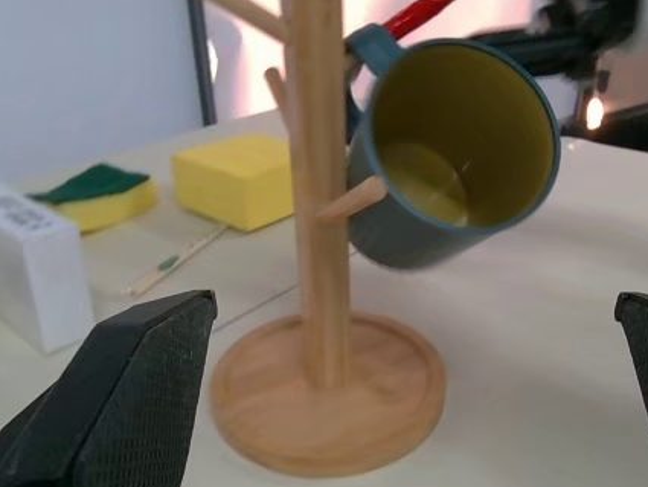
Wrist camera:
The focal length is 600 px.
Which of these is closer to the viewer: the spot at pixel (166, 412) or the spot at pixel (413, 385)? Answer: the spot at pixel (166, 412)
I'm trying to tell which is farther from the camera, the spot at pixel (29, 441) or the spot at pixel (331, 304). Answer: the spot at pixel (331, 304)
What's the camera's distance to the spot at pixel (217, 431)? Answer: 30.8 cm
Compute the depth of the spot at pixel (567, 26) in camera coordinates. Answer: 29.4 cm
What distance is there between the spot at pixel (29, 441) and the spot at pixel (116, 437)? Answer: 0.9 cm
Next, the distance between the spot at pixel (567, 26) and the spot at pixel (217, 431). Answer: 26.9 cm
Find the real distance, not the image one, between the spot at pixel (331, 304) and the spot at pixel (413, 385). Answer: 7.1 cm
Distance of the spot at pixel (116, 437) from the lens? Answer: 6.6 cm
